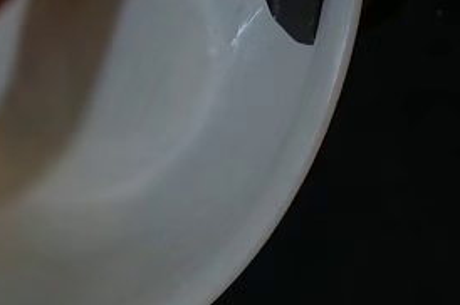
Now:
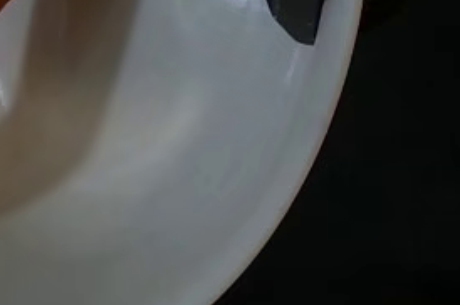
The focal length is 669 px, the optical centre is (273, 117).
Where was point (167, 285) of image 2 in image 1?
on the gripper
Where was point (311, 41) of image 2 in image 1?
on the gripper
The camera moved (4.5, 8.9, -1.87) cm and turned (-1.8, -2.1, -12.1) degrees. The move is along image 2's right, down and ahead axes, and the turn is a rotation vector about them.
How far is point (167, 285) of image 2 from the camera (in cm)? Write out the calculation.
Same point in image 1: it moves with the camera, so can't triangulate
Depth by eye ≈ 10.5 cm
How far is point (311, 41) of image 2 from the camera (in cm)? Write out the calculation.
Same point in image 1: it moves with the camera, so can't triangulate
Depth by eye ≈ 8.7 cm
